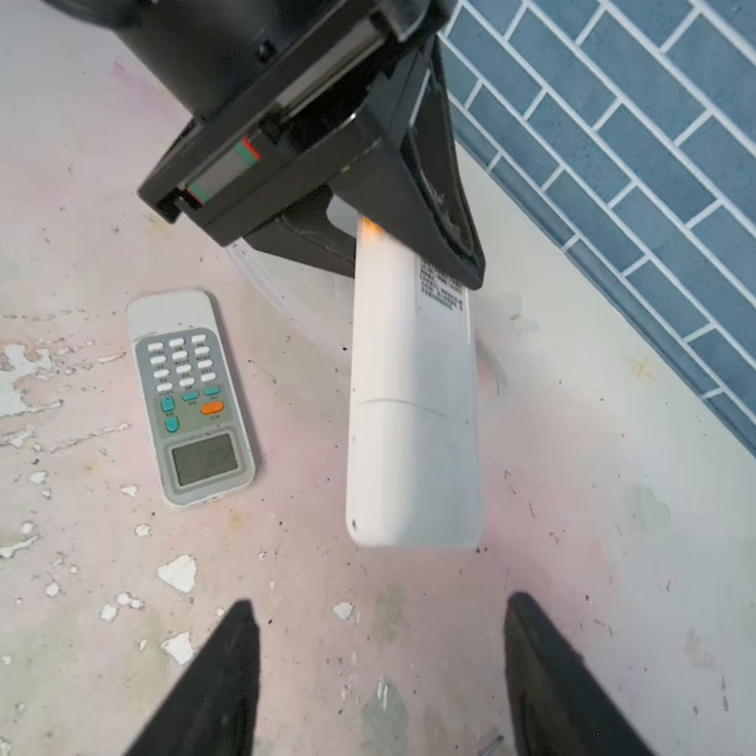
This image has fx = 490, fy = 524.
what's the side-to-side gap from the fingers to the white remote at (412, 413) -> Right: 1.2 cm.
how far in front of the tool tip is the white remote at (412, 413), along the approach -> 5.5 cm.
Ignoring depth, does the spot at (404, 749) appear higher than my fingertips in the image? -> No.
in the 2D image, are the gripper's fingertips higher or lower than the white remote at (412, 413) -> Lower.
